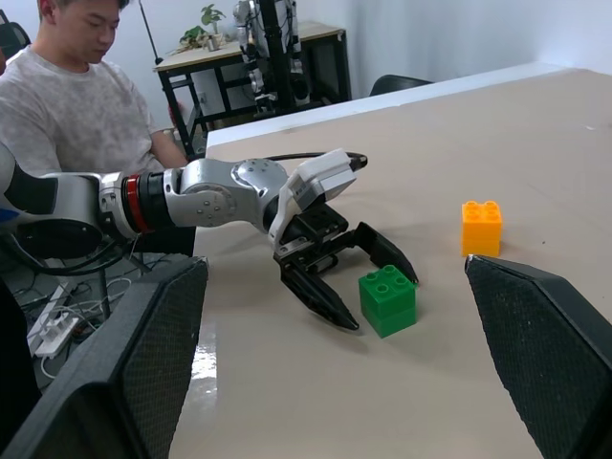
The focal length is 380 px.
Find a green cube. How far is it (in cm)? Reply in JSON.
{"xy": [387, 294], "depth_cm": 26.9}
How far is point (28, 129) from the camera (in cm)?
83.0
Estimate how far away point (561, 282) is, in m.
0.074
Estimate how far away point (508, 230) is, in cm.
35.6
